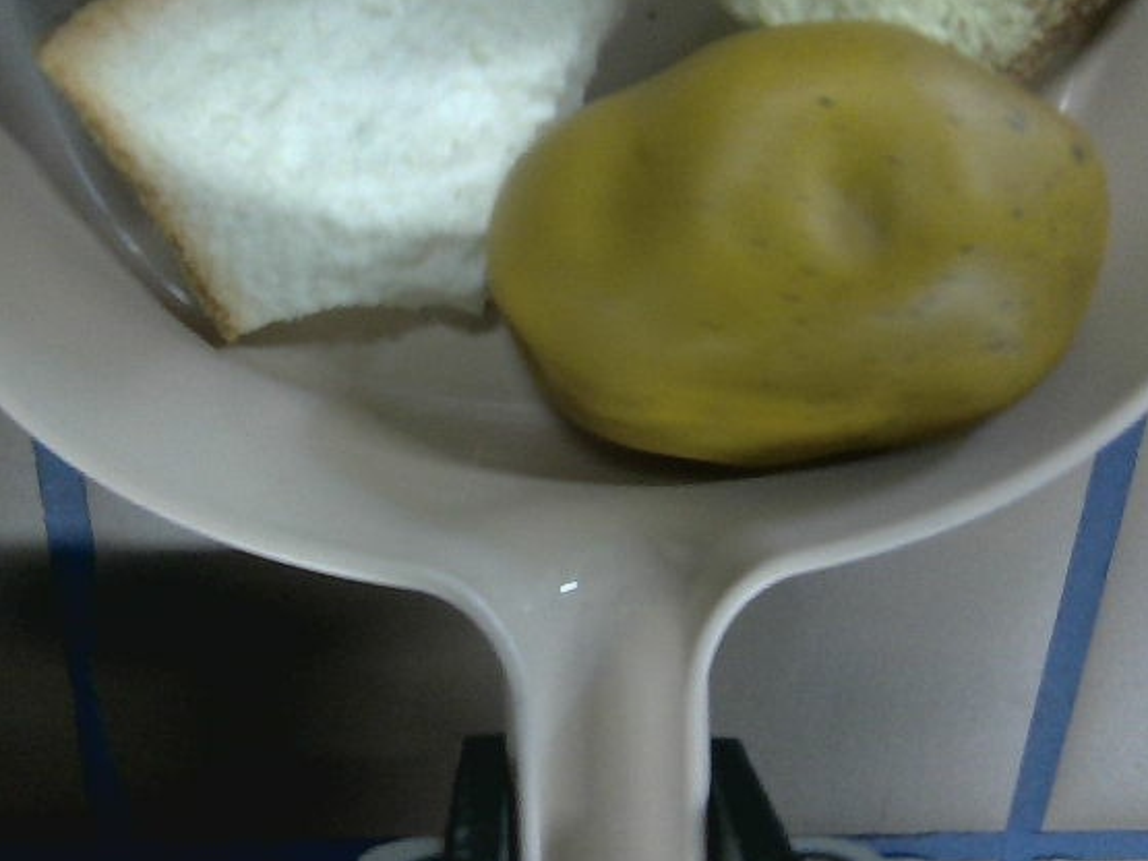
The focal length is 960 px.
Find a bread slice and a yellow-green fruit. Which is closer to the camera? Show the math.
Bread slice: at (317, 121), depth ≈ 18.6 cm
Yellow-green fruit: at (813, 245), depth ≈ 14.8 cm
Comparison: 14.8 < 18.6
Closer: yellow-green fruit
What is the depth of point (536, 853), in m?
0.139
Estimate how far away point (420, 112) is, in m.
0.187
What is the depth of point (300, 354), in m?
0.200
